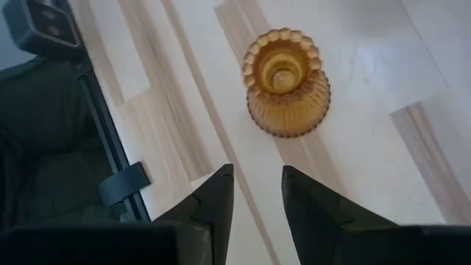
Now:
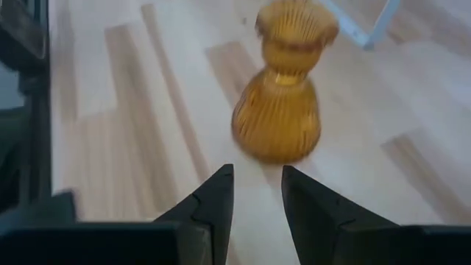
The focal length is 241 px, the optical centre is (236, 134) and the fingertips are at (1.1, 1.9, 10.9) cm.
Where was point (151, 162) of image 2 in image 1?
[189, 140]
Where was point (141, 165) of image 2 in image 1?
[182, 142]
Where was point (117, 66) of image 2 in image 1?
[139, 42]
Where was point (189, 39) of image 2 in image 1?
out of view
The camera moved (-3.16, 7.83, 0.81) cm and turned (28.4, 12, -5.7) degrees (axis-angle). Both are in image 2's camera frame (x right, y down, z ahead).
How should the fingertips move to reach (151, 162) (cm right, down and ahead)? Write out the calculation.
Match in image 1: (189, 140)
Lens distortion: small
Corrected for the turn = (189, 140) rotated by (-28.4, -12, 5.7) degrees = (113, 269)
Disparity in y = 269 - 162 = 107 px
Pixels from centre = 269 - 134 = 135 px
Depth = (focal length * move down - pixels from centre * move ahead) / disparity = (241 * 7.83 - 135 * 0.81) / 107 = (1887.03 - 109.35) / 107 = 1777.68 / 107 = 16.6 cm
Right of the camera = (x - centre x) * depth / focal length = (151 - 236) * 16.6 / 241 = -5.9 cm
Down from the camera = (y - centre y) * depth / focal length = (162 - 134) * 16.6 / 241 = 1.9 cm
Offset = (right, down, depth) - fingertips = (-5.9, 1.9, 16.6) - (1.1, 1.9, 10.9) = (-7.0, 0.0, 5.7) cm
Between the fingers? no
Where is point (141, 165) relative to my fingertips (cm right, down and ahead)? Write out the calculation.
Match in image 1: (182, 142)
Lens distortion: small
Corrected for the turn = (182, 142) rotated by (-28.4, -12, 5.7) degrees = (103, 271)
Disparity in y = 271 - 165 = 106 px
Pixels from centre = 271 - 134 = 137 px
Depth = (focal length * move down - pixels from centre * move ahead) / disparity = (241 * 7.83 - 137 * 0.81) / 106 = (1887.03 - 110.97) / 106 = 1776.06 / 106 = 16.8 cm
Right of the camera = (x - centre x) * depth / focal length = (141 - 236) * 16.8 / 241 = -6.6 cm
Down from the camera = (y - centre y) * depth / focal length = (165 - 134) * 16.8 / 241 = 2.2 cm
Offset = (right, down, depth) - fingertips = (-6.6, 2.2, 16.8) - (1.1, 1.9, 10.9) = (-7.7, 0.3, 5.9) cm
Between the fingers? no
